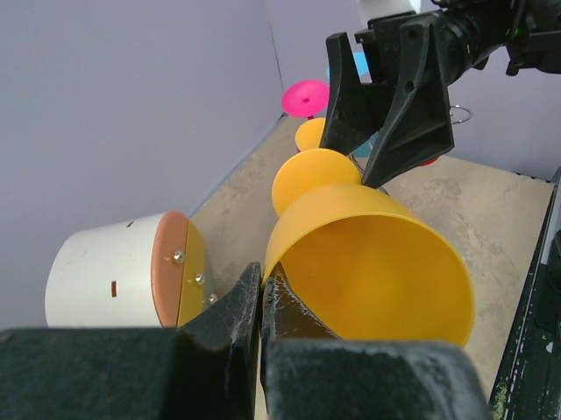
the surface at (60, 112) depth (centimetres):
55.3
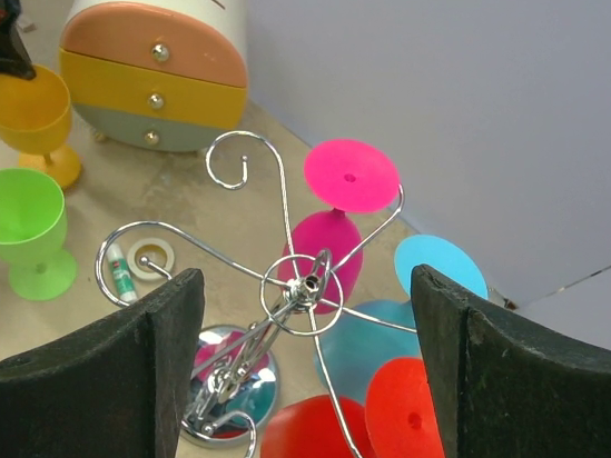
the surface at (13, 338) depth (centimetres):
50.1
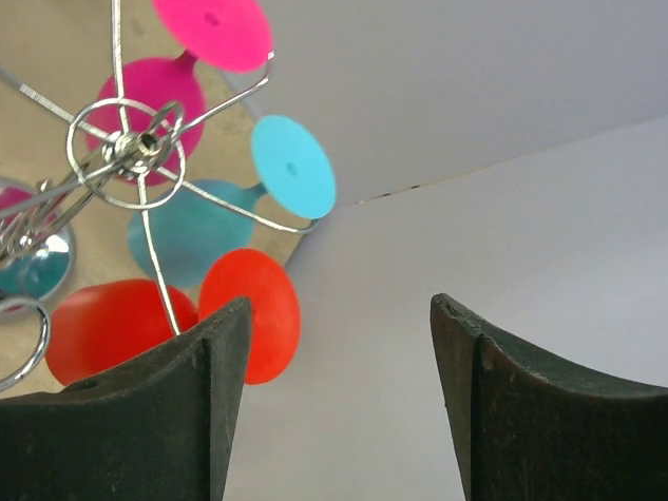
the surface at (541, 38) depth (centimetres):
49.5
